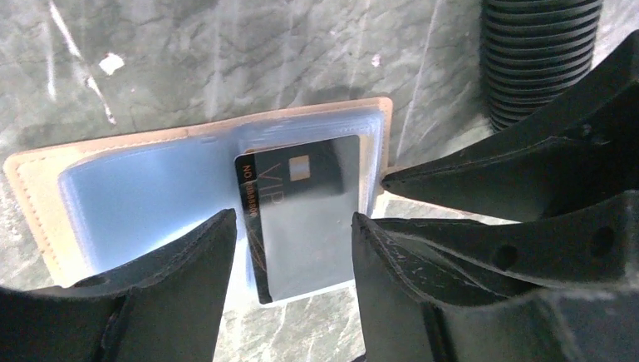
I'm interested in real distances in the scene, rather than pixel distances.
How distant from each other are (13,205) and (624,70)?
0.201m

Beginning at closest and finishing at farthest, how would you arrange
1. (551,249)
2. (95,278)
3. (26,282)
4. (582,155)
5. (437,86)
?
1. (95,278)
2. (551,249)
3. (582,155)
4. (26,282)
5. (437,86)

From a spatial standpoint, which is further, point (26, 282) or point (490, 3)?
point (490, 3)

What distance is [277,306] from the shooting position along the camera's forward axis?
0.216 metres

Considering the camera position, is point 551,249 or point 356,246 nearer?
point 551,249

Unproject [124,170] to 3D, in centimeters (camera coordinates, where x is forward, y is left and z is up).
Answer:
(13.9, 7.7, 0.4)

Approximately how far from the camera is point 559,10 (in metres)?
0.159

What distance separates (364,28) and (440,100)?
6.6 cm

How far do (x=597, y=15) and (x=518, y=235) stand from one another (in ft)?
0.391

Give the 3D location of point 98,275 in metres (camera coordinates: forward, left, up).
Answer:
(0.081, 0.051, -0.022)

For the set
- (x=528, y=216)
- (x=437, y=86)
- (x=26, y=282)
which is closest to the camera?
(x=26, y=282)

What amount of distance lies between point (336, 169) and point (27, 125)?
0.115m

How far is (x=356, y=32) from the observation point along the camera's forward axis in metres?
0.158

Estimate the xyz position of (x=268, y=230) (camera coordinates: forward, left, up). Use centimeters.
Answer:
(15.9, 2.3, -2.2)

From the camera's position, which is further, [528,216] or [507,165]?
[528,216]

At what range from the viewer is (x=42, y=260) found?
140mm

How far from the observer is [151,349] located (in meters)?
0.070

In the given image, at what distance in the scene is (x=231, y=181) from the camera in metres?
0.161

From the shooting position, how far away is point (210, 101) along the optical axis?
0.467 ft

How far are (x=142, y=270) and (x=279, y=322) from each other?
0.156 meters

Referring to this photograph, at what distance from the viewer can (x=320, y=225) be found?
0.168m

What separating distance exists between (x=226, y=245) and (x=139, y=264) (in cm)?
4.5

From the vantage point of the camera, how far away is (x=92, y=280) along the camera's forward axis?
77 mm
